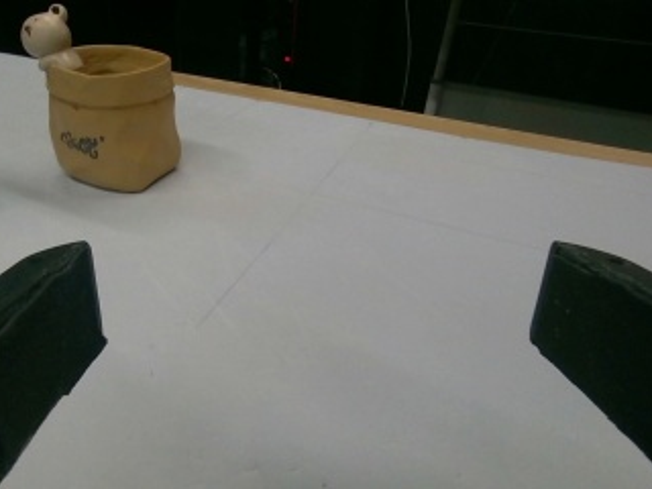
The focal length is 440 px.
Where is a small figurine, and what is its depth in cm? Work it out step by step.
Pixel: (45, 35)
Endpoints: (26, 48), (70, 34)
Span in the image = sqrt((70 - 26)^2 + (48 - 34)^2) = 46 px
Physical span ≈ 2.6 cm
Distance from the camera = focal length * physical span / span in the image = 440 * 2.6 / 46 = 24.9 cm
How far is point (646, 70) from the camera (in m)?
1.29
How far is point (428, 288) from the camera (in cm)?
22.1
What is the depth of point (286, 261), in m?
0.24
